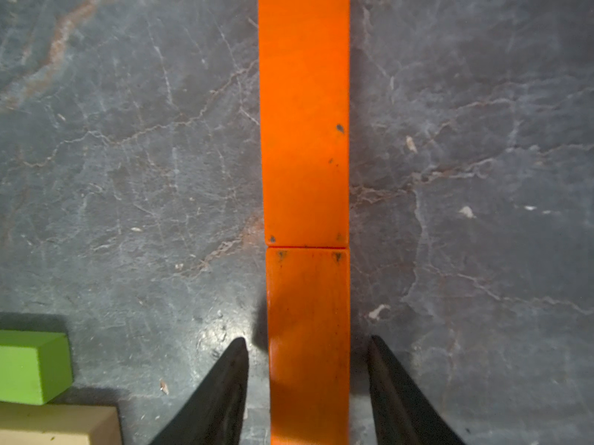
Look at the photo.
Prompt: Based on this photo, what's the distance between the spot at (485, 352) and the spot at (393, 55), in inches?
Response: 4

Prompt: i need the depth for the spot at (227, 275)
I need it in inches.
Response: 4

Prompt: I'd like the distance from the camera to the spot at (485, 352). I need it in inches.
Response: 4

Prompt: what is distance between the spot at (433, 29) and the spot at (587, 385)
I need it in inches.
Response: 5

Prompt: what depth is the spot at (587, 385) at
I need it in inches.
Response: 3

